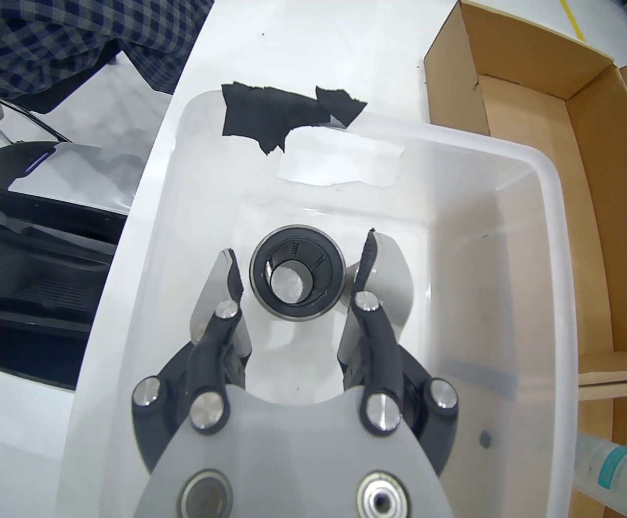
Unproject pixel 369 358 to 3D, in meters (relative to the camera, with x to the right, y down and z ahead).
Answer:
(0.021, 0.032, 0.070)

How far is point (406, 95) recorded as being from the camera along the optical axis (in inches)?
9.38

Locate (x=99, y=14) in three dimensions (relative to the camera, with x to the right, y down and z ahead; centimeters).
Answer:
(-20.0, -23.8, 20.4)

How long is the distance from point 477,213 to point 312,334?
0.487 feet

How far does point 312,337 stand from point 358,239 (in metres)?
0.090

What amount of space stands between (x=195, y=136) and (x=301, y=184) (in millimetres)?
79

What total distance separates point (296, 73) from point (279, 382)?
0.290m

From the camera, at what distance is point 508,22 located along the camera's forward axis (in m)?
0.192

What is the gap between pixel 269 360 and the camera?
0.583ft

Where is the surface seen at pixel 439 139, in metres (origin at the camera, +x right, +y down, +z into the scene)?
(0.071, -0.059, 0.116)

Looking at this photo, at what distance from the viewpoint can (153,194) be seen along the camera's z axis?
197 millimetres

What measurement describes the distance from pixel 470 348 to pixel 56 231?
0.736 meters

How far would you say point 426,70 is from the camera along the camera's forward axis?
0.789 feet

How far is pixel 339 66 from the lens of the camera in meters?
0.241

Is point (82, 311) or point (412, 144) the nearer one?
point (412, 144)

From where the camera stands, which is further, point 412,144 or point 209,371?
point 412,144

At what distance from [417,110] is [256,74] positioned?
170 millimetres

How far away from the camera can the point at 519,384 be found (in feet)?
0.370

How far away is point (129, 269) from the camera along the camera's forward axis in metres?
0.185

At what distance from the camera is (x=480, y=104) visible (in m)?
0.158

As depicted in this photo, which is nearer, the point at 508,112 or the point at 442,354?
the point at 442,354

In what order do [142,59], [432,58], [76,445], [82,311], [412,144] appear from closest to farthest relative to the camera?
[412,144] → [76,445] → [432,58] → [142,59] → [82,311]

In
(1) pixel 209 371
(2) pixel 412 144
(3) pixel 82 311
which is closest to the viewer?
(1) pixel 209 371
